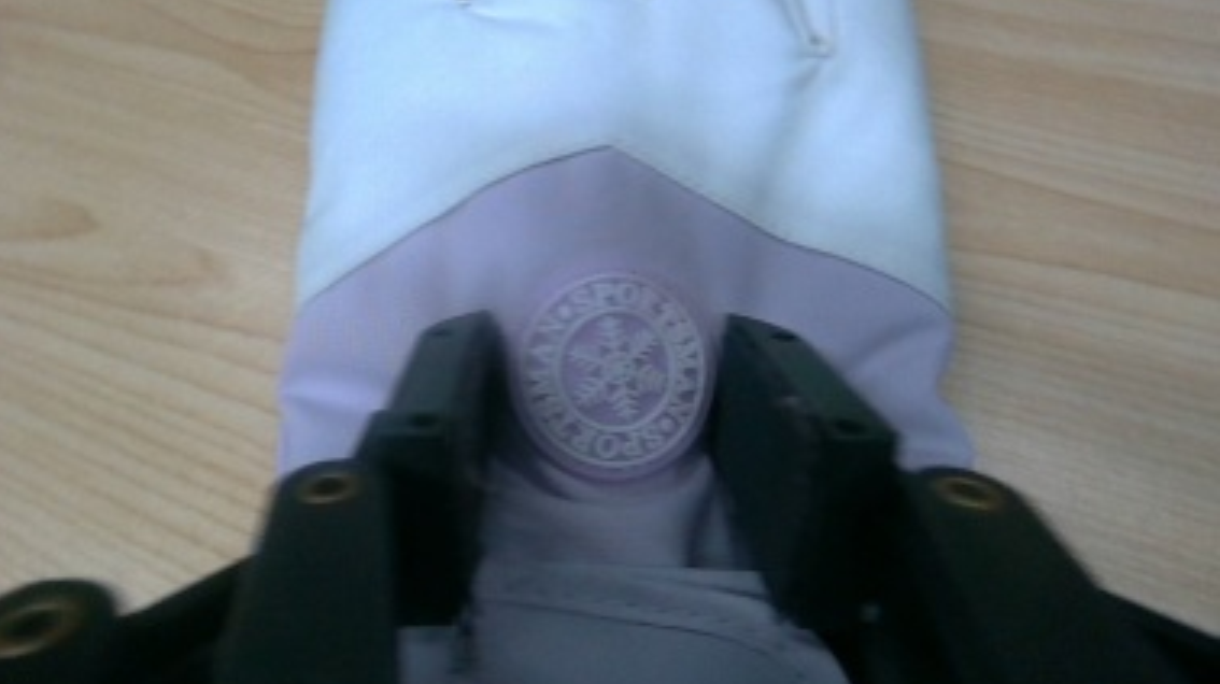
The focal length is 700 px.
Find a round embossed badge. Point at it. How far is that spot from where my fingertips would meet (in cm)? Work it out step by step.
Where the fingertips would meet: pixel (590, 385), depth ≈ 11.2 cm
Round embossed badge: pixel (614, 350), depth ≈ 9.1 cm
Forward = object depth − fingertip depth = 9.1 − 11.2 = -2.1 cm
Right of the fingertips ≈ 0.2 cm
Down from the fingertips ≈ -0.6 cm
Distance = √(forward² + right² + down²) = √((-2.1)² + 0.2² + (-0.6)²) = 2.2 cm
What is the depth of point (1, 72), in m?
0.182
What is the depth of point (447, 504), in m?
0.069
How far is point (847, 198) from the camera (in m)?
0.101
